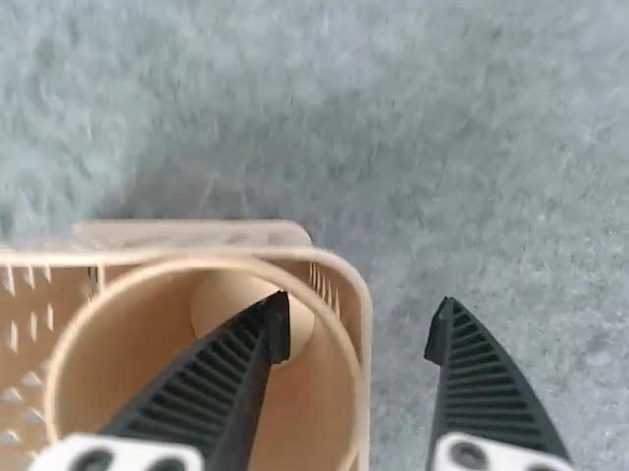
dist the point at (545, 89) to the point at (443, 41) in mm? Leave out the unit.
72
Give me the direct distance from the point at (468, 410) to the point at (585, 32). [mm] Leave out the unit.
286
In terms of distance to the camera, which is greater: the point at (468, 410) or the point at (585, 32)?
point at (585, 32)
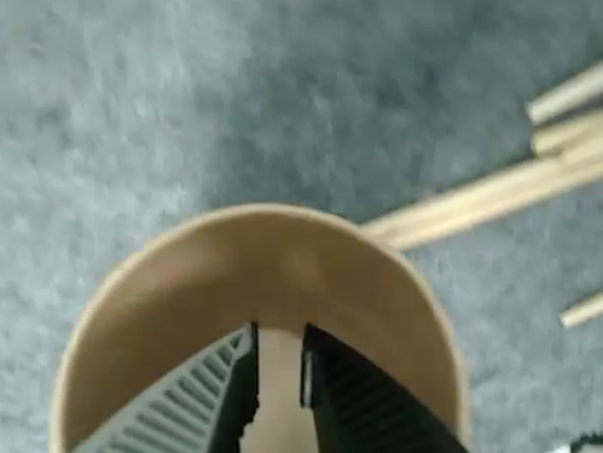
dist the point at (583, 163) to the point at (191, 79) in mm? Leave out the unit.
119
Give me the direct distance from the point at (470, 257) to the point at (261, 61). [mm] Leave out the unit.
97
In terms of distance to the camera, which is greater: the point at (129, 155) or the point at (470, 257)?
point at (470, 257)
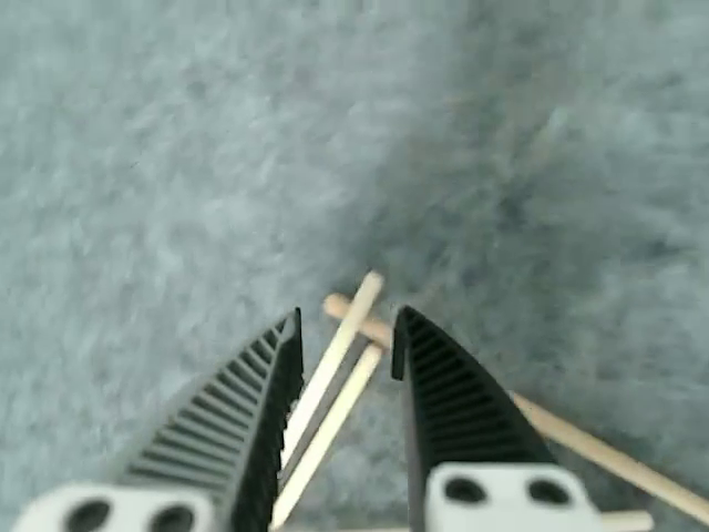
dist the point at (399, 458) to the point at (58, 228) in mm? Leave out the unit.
128
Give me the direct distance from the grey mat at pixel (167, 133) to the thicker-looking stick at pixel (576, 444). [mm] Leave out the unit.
149
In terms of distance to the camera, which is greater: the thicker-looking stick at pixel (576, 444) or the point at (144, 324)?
point at (144, 324)
